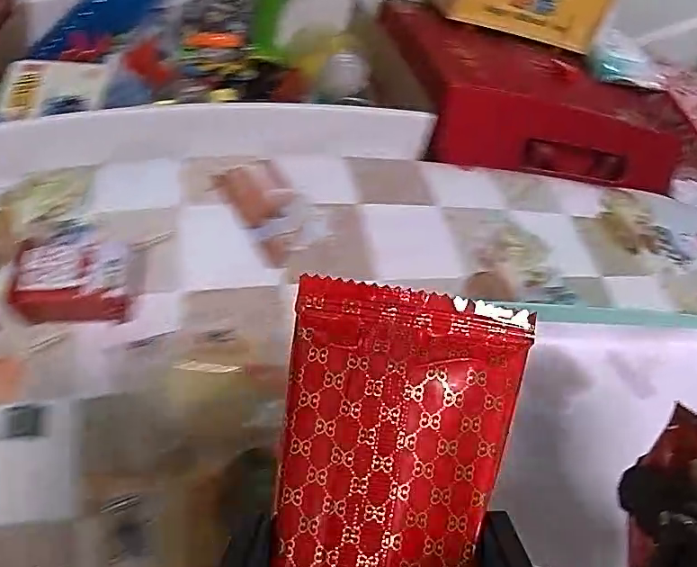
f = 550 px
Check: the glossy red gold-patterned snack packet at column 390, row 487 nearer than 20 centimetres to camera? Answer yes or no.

Yes

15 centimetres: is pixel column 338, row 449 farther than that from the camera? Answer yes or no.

No

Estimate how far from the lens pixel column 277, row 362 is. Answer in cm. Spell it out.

Thirty centimetres

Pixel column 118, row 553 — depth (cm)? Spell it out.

Eighteen centimetres

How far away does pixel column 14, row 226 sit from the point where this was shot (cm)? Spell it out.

Thirty-one centimetres

